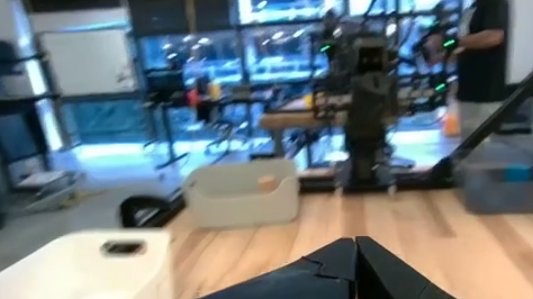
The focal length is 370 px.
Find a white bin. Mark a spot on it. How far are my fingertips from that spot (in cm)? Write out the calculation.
Where the fingertips would meet: pixel (352, 254), depth: about 11.0 cm
White bin: pixel (228, 204), depth: about 64.5 cm
Ahead = object depth - fingertip depth = 64.5 - 11.0 = 53.5 cm
Right of the fingertips: about -16.9 cm
Down from the fingertips: about 0.5 cm
Distance = sqrt(ahead^2 + right^2 + down^2) = sqrt(53.5^2 + (-16.9)^2 + 0.5^2) = 56.1 cm
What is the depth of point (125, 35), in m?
3.754
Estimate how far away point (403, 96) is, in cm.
53.7
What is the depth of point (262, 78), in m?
3.780
